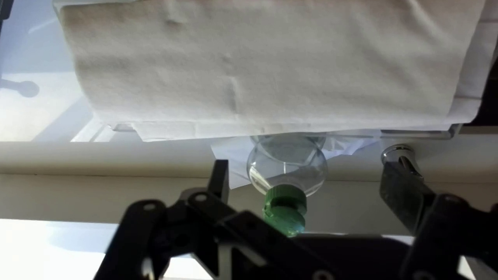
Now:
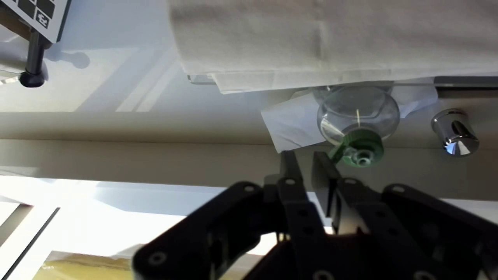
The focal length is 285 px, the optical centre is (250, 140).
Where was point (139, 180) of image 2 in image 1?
[84, 218]
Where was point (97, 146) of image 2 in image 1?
[43, 180]
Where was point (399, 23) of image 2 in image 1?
[309, 80]
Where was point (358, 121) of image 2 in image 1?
[285, 173]
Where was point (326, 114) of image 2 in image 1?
[254, 162]
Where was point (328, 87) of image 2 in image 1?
[257, 134]
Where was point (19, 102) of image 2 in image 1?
out of view
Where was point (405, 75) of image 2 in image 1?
[324, 129]
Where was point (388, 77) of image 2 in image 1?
[309, 129]
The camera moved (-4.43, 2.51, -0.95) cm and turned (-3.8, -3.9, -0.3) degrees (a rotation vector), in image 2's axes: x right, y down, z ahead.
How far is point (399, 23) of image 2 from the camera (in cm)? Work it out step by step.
In image 1: (309, 80)
Lens distortion: small
With the camera's turn undone = (309, 80) rotated by (3.8, 3.9, 0.3) degrees = (331, 59)
Disparity in x = 331 − 399 = -68 px
Pixels from centre = 331 − 250 = 81 px
Depth = (focal length × move right − pixels from centre × move ahead) ÷ disparity = (285 × (-4.43) − 81 × (-0.95)) ÷ (-68) = (-1262.55 − (-76.95)) ÷ (-68) = -1185.6 ÷ (-68) = 17.4 cm
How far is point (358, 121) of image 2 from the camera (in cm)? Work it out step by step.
In image 1: (285, 173)
Lens distortion: small
With the camera's turn undone = (285, 173) rotated by (3.8, 3.9, 0.3) degrees = (305, 154)
Disparity in x = 305 − 358 = -53 px
Pixels from centre = 305 − 250 = 55 px
Depth = (focal length × move right − pixels from centre × move ahead) ÷ disparity = (285 × (-4.43) − 55 × (-0.95)) ÷ (-53) = (-1262.55 − (-52.25)) ÷ (-53) = -1210.3 ÷ (-53) = 22.8 cm
